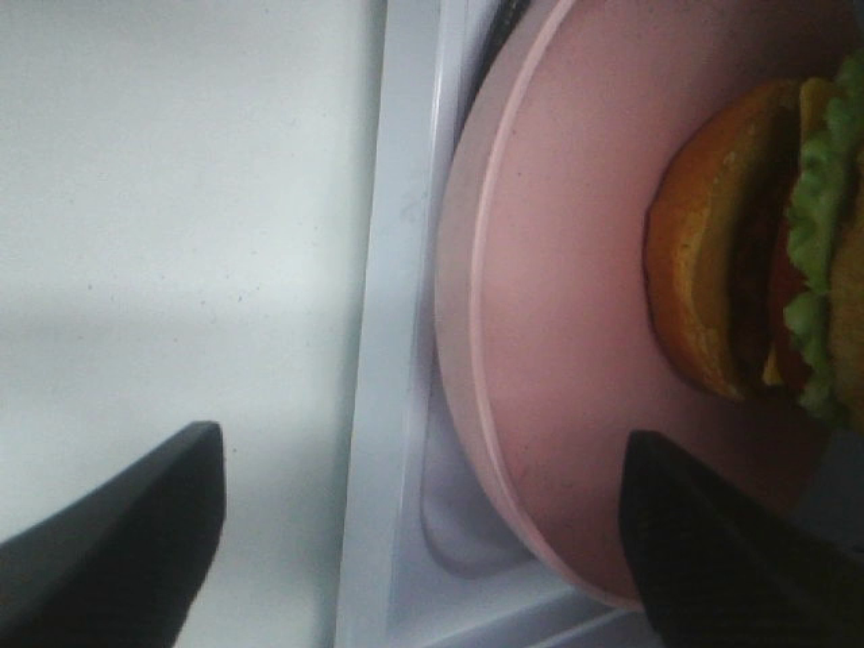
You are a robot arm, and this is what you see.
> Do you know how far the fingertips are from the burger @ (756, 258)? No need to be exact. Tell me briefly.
Something like 120 mm.
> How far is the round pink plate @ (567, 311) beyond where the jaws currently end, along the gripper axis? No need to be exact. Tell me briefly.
76 mm or so.
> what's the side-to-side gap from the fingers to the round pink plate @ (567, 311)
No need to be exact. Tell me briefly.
Should be 40 mm to the right.
